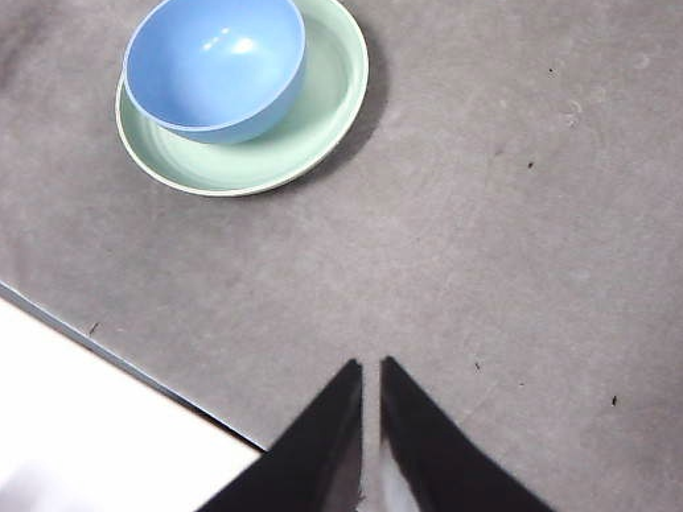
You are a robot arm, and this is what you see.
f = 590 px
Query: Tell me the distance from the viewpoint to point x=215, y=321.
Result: 41.9 cm
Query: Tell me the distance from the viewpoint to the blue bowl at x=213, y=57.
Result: 47.6 cm
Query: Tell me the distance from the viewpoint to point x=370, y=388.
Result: 38.3 cm
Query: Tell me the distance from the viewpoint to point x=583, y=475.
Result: 34.4 cm
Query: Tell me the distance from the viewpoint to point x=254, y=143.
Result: 46.0 cm
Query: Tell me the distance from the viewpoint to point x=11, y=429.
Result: 41.8 cm
